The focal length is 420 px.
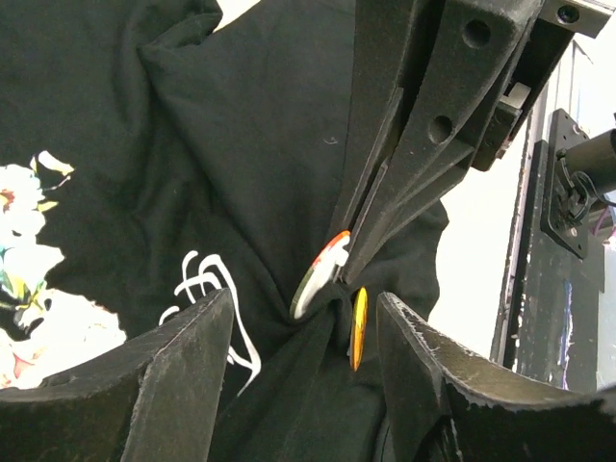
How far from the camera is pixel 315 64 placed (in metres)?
0.321

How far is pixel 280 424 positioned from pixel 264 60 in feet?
0.771

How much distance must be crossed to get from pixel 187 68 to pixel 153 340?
0.655 feet

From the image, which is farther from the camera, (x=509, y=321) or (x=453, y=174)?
(x=509, y=321)

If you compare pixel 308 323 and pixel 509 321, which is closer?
pixel 308 323

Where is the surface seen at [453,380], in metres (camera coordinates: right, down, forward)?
(0.026, 0.027, 0.072)

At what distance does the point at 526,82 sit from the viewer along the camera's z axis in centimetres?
15.2

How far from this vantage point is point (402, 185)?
15.3 centimetres

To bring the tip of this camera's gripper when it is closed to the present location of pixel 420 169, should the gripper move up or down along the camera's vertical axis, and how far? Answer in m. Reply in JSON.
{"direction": "up", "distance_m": 0.047}

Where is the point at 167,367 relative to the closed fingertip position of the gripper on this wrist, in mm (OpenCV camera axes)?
(-28, 3, -62)

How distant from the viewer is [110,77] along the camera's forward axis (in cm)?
23.0

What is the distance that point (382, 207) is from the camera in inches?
6.29

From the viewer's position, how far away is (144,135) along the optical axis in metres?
0.225

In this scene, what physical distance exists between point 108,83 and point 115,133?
0.106ft

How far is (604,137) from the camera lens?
0.423 m

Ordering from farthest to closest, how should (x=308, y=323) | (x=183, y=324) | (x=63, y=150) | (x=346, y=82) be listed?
(x=346, y=82), (x=308, y=323), (x=63, y=150), (x=183, y=324)

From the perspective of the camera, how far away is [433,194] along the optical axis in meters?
0.188

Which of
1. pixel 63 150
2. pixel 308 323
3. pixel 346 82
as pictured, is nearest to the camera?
pixel 63 150

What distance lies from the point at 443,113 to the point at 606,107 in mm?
659

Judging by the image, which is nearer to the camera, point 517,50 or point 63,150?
point 517,50

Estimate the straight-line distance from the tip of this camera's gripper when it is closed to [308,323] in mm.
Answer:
101

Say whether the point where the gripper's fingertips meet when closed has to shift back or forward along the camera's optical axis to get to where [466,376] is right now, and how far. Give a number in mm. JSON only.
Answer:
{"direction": "back", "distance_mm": 74}

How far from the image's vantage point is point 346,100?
1.071 feet

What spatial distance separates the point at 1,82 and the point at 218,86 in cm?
10.9

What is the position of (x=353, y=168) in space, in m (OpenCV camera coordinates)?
(0.018, -0.024, 0.161)

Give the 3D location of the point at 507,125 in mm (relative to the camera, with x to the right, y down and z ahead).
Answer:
(78, -41, 158)

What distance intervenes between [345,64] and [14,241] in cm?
26.3
